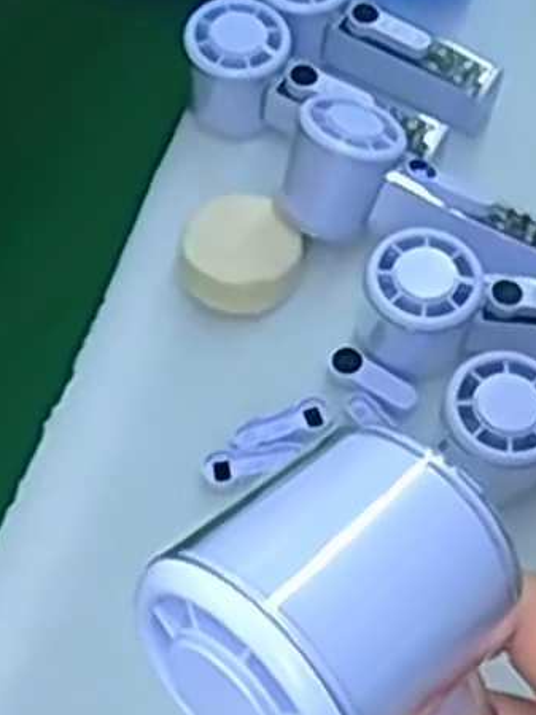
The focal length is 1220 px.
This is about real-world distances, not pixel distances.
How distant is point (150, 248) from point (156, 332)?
5.6 cm

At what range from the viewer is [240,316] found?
2.121ft

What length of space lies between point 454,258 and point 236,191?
146 millimetres

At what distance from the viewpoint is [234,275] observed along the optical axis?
63.3 cm

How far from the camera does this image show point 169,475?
60.5 cm

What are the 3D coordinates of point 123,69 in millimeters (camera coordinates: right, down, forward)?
(-85, -171, 730)

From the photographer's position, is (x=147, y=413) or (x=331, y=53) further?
(x=331, y=53)

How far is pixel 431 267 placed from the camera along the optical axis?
593mm

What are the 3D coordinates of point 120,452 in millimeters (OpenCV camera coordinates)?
(-73, 47, 613)

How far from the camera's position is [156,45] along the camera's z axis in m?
0.73

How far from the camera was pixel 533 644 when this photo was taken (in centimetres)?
26.5

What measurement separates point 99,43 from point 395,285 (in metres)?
0.27

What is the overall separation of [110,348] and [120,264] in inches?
2.20

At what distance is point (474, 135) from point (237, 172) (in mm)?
143

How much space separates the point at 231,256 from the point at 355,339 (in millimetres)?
78

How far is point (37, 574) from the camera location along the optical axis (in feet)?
1.92

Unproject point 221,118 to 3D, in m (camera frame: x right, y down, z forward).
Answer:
(-0.026, -0.138, 0.708)

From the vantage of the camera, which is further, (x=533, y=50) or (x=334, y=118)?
(x=533, y=50)

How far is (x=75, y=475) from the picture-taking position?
0.61 meters

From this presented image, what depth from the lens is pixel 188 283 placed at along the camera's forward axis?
0.64 metres
